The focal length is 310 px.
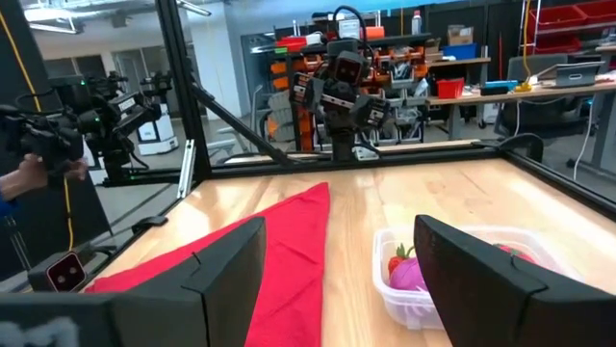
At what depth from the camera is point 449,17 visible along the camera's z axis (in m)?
4.561

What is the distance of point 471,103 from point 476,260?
2.478 m

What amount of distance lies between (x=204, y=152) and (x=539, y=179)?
727 millimetres

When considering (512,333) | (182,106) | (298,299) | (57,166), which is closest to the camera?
(512,333)

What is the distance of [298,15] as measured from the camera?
15.804 ft

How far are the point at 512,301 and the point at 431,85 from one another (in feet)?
8.386

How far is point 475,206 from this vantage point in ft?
1.672

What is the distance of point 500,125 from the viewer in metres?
2.854

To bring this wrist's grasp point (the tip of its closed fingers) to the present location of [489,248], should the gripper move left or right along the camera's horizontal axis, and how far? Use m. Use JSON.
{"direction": "right", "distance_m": 0.034}

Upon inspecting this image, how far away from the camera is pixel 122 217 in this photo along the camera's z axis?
2.774 meters

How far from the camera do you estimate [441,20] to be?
180.60 inches

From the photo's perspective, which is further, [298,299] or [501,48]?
[501,48]

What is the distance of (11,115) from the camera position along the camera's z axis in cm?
50.1

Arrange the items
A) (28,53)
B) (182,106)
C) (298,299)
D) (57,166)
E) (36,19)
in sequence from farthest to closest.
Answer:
(36,19) > (28,53) > (182,106) > (57,166) > (298,299)

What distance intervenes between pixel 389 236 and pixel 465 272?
301mm

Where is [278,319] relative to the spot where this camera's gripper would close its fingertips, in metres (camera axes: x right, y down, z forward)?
(-0.042, 0.130, 0.211)

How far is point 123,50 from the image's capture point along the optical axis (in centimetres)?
453.0

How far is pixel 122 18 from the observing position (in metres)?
4.411

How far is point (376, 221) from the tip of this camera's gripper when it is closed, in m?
0.407

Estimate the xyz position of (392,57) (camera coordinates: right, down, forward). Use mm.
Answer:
(580, -826, 2172)

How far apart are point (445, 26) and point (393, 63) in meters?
3.143

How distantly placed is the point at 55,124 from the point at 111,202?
121.45 inches

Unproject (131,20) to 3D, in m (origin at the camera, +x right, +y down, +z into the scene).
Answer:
(-2.560, -2.220, 4.425)

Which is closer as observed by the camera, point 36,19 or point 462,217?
point 462,217

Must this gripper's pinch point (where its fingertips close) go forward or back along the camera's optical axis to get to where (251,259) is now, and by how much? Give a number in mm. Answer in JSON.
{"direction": "back", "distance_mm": 23}

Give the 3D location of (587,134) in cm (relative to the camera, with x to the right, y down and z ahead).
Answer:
(232.0, -34.1, 256.5)

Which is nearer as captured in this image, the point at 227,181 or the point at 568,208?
the point at 568,208
